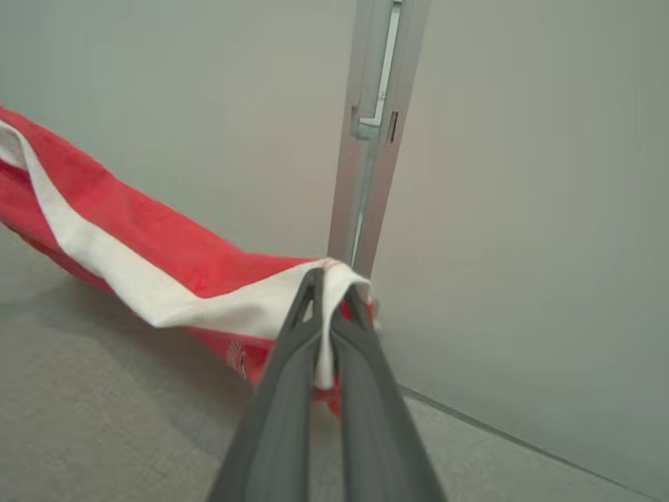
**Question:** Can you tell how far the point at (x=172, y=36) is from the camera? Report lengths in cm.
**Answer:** approx. 43.1 centimeters

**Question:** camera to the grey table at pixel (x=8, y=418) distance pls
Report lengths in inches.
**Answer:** approx. 7.5 inches

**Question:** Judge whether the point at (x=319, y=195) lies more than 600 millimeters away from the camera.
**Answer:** nope

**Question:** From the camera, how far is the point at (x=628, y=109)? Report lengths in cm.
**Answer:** approx. 29.9 centimeters

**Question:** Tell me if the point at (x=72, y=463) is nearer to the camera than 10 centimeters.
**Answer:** nope

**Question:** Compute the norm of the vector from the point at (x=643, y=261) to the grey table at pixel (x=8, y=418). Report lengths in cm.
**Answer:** approx. 52.8 centimeters

